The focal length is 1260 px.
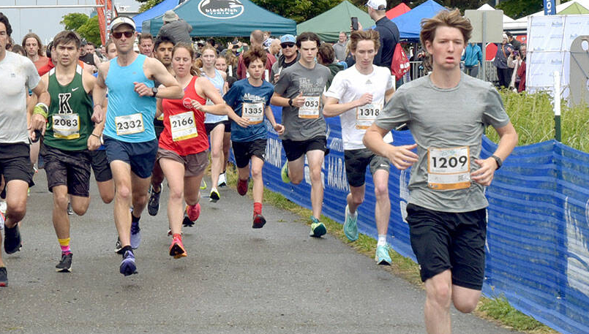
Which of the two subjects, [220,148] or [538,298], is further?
[220,148]

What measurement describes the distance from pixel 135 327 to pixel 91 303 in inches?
38.4

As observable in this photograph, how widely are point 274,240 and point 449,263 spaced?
631 cm

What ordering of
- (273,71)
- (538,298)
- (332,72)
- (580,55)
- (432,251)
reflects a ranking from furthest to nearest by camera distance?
(580,55) > (273,71) > (332,72) > (538,298) > (432,251)

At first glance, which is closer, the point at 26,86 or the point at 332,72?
the point at 26,86

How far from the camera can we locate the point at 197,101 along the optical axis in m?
11.4

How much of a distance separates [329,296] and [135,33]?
295 cm

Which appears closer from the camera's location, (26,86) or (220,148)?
(26,86)

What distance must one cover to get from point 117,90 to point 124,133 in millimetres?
360

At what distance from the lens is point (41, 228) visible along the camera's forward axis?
1334 cm

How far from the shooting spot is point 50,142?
1050 cm

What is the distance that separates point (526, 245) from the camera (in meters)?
8.91

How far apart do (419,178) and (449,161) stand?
208 mm

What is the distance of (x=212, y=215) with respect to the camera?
14.6 meters

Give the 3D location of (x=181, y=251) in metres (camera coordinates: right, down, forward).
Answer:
(-0.94, 0.70, 10.38)

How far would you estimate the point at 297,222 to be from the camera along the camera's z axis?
1420cm

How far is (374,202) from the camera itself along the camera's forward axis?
1309cm

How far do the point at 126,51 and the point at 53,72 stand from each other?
2.30 ft

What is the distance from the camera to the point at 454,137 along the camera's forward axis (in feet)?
21.1

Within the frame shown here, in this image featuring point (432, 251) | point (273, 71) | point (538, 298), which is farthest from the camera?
point (273, 71)

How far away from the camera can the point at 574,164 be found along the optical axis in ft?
27.0

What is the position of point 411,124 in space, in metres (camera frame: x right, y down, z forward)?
(0.61, -0.22, 6.59)

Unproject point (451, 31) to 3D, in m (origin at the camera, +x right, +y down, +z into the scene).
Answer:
(0.79, -0.68, 6.35)
